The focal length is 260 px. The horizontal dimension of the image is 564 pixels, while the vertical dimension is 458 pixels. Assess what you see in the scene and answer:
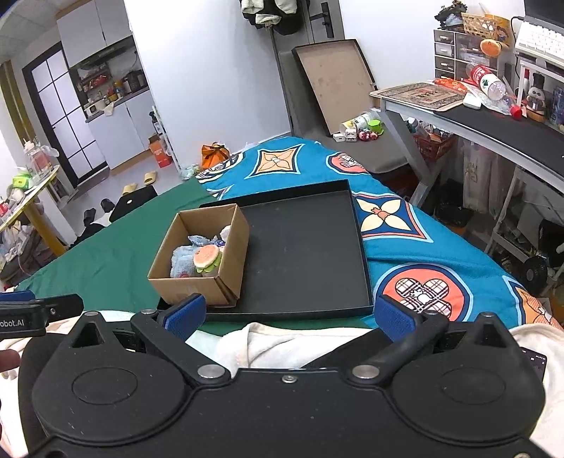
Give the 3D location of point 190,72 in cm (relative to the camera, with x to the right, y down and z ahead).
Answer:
(-65.5, -105.0, 141.3)

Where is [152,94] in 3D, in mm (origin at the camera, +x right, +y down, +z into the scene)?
(-904, -905, 1397)

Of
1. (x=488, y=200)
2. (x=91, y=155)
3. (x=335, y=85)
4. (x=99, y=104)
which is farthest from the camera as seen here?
(x=91, y=155)

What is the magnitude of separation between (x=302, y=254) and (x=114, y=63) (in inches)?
127.51

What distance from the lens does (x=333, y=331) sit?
1.242 feet

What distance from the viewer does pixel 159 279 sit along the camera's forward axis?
0.417 metres

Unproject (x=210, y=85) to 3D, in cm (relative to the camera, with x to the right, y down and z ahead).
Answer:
(-53.7, -99.3, 152.4)

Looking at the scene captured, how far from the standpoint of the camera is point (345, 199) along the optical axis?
61.9 cm

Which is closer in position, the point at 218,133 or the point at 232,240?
the point at 232,240

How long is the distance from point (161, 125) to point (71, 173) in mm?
2068

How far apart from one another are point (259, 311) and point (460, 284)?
37.0cm

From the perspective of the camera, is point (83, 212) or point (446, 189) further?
point (83, 212)

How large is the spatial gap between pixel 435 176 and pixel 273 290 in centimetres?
73.2

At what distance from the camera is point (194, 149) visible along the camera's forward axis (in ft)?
5.736

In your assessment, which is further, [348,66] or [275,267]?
[348,66]

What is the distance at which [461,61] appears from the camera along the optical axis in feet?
1.650

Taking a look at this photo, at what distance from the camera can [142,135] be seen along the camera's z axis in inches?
94.25

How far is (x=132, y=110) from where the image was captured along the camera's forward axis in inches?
86.03

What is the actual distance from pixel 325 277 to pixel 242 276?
0.165 meters

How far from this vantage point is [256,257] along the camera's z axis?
550mm

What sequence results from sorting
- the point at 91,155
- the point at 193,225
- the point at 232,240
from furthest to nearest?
the point at 91,155, the point at 193,225, the point at 232,240

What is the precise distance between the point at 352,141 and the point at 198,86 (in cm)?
120.1

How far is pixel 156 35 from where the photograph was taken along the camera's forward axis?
3.764 ft
